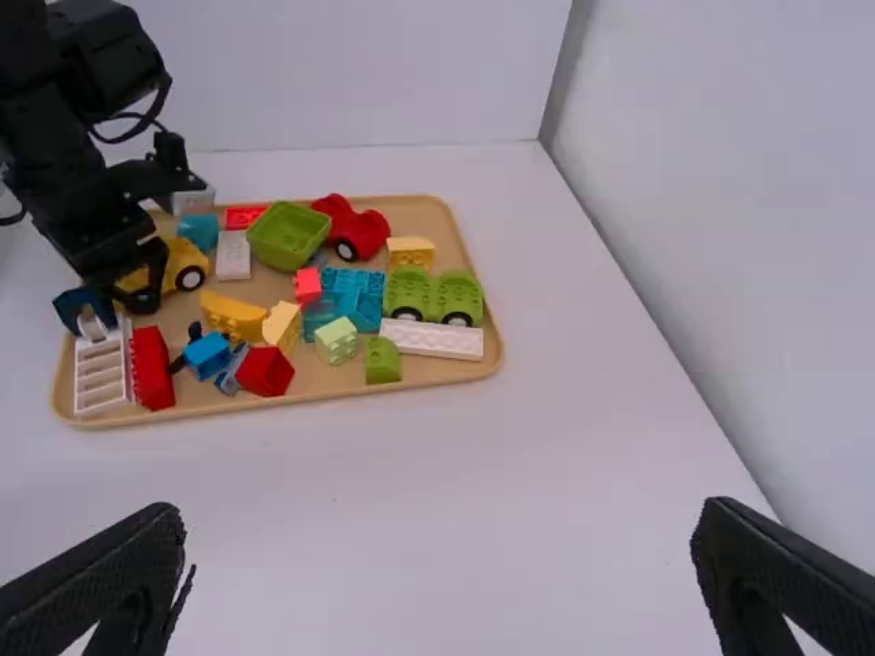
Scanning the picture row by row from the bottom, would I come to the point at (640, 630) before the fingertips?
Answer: yes
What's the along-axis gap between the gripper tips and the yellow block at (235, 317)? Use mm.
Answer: 347mm
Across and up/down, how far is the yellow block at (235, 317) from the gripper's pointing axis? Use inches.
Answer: 6.9in left / 4.5in down
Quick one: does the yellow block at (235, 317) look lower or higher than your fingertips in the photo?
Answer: higher
